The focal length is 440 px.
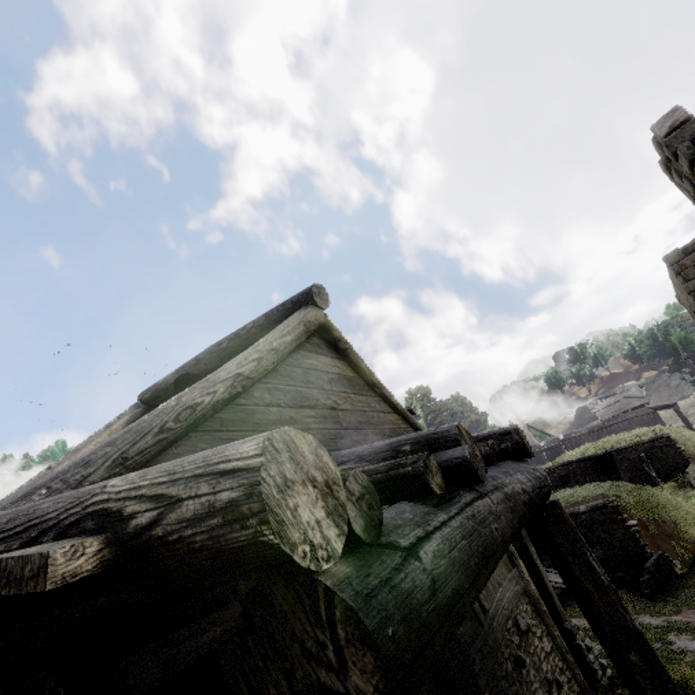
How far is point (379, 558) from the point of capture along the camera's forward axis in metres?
1.51

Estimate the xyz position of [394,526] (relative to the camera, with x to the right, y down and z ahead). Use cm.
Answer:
(20, 76, 181)

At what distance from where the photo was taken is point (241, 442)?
1439 millimetres

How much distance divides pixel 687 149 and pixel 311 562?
9.66m

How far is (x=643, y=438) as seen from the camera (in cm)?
2895

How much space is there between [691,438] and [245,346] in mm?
33352

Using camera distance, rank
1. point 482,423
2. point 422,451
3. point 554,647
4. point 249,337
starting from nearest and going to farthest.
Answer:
point 422,451
point 249,337
point 554,647
point 482,423

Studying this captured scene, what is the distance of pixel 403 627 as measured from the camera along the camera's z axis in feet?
4.20

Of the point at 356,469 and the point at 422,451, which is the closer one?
the point at 356,469

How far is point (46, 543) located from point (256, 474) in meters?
1.04

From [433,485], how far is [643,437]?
33031 millimetres

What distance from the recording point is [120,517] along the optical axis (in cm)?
148

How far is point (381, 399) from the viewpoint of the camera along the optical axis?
814 centimetres

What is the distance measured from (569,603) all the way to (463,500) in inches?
641

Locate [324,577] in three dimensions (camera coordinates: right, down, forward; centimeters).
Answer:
(-7, 70, 130)

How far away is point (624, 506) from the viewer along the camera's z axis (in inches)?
670

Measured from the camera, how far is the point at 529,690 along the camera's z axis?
6812mm

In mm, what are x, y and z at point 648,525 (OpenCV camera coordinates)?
(11989, 7115, 17238)

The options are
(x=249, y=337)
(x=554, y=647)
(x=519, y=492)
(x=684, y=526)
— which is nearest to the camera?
(x=519, y=492)

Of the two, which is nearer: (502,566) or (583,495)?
(502,566)

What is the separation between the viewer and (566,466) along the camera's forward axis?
3223 cm

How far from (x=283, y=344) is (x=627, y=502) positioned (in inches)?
727

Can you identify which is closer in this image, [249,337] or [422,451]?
[422,451]
